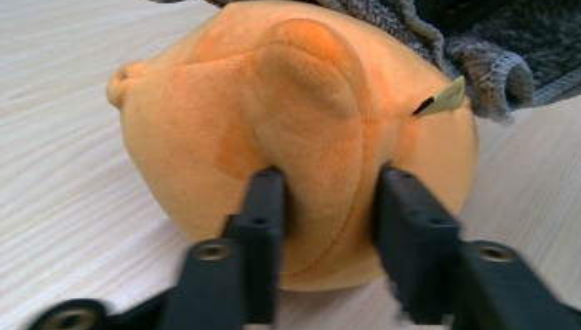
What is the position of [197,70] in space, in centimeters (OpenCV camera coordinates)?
(-2.6, -2.6, 10.1)

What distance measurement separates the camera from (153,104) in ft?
0.366

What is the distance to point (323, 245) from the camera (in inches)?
3.87

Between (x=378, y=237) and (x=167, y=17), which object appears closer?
(x=378, y=237)

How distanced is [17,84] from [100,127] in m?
0.079

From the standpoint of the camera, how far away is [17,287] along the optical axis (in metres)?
0.157

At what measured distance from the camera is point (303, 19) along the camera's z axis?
0.091m

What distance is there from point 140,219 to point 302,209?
0.397 ft

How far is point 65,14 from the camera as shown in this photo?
32.5 cm

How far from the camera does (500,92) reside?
0.427 ft

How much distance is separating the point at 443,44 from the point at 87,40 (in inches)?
10.79

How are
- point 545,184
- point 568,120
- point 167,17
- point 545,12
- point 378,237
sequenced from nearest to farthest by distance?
point 378,237
point 545,12
point 545,184
point 568,120
point 167,17

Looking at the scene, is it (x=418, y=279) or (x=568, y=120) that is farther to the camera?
(x=568, y=120)

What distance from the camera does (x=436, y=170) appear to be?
0.368ft

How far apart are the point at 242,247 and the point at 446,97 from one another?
0.234 feet

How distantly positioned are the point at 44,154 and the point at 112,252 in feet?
0.276

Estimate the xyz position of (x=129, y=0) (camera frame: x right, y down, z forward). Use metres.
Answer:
(-0.153, -0.155, 0.351)

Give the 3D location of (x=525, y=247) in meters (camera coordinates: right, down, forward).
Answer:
(0.128, 0.045, 0.191)

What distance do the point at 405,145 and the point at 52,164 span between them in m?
0.197

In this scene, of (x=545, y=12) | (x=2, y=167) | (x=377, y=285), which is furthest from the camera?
(x=2, y=167)

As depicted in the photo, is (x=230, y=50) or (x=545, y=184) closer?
(x=230, y=50)

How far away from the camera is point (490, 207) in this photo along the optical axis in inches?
8.21

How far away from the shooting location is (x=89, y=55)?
0.282 m
